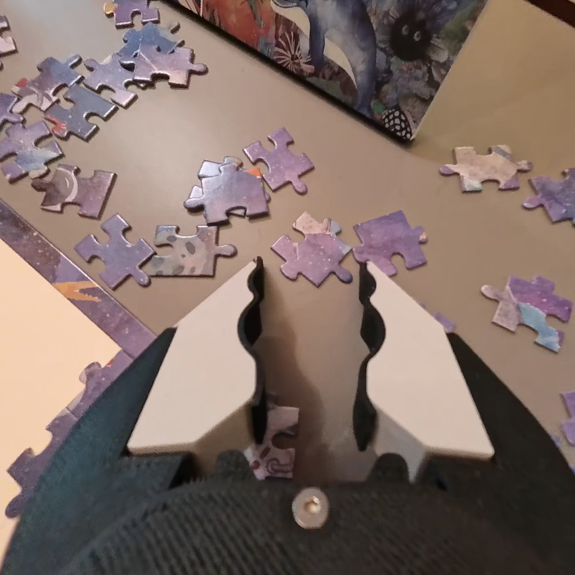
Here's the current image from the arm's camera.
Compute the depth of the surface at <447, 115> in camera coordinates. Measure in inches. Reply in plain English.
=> The surface at <447, 115> has a depth from the camera of 6.9 in.
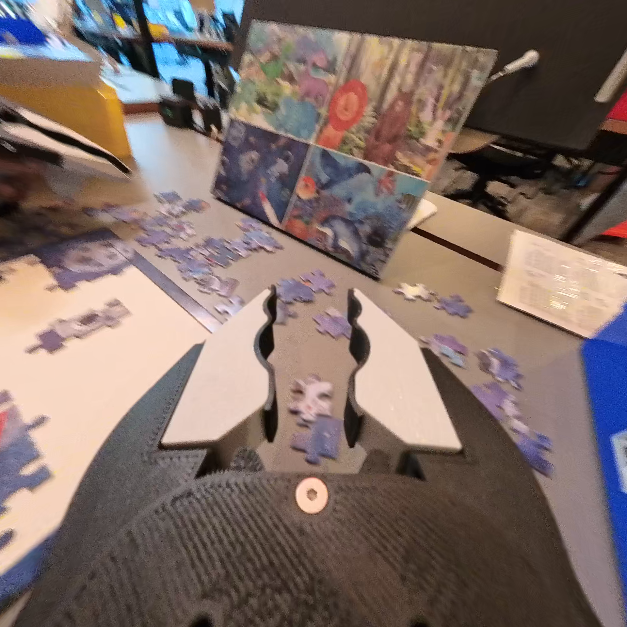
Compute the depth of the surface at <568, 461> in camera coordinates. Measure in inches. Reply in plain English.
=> The surface at <568, 461> has a depth from the camera of 7.4 in.
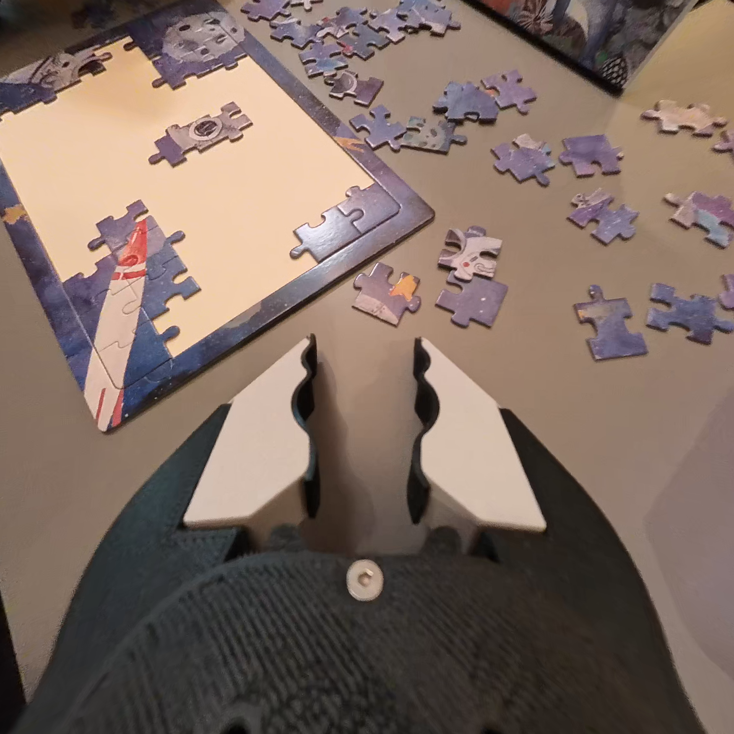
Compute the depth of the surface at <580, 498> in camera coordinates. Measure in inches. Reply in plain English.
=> The surface at <580, 498> has a depth from the camera of 2.6 in.
